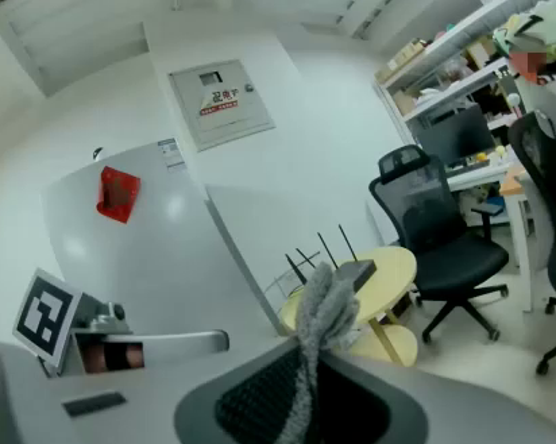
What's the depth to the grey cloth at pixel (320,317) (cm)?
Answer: About 10.0 centimeters from the camera.
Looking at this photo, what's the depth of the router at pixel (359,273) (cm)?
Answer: The router at pixel (359,273) sits about 69.6 centimeters away.
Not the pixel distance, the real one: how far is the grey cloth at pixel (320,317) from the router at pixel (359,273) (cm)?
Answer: Around 67.2 centimeters, point to point.
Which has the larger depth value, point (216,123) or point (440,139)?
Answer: Point (440,139) lies farther out.
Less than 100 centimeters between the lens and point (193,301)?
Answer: yes
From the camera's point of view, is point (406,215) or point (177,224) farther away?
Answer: That would be point (406,215).
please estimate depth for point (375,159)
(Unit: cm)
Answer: Point (375,159) sits about 168.0 centimeters away.
